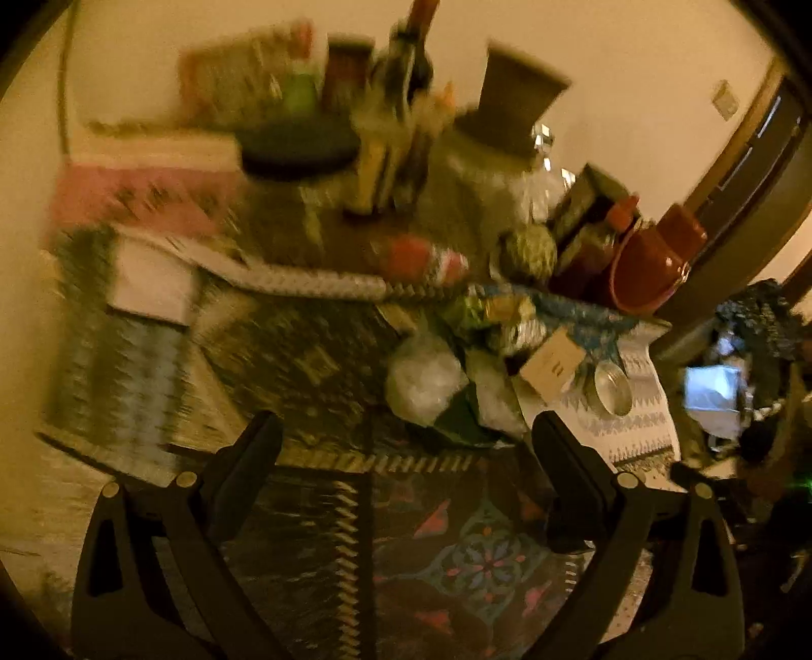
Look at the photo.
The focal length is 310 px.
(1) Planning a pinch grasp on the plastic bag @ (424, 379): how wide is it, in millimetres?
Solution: 51 millimetres
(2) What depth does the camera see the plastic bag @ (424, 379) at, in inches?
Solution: 7.7 inches
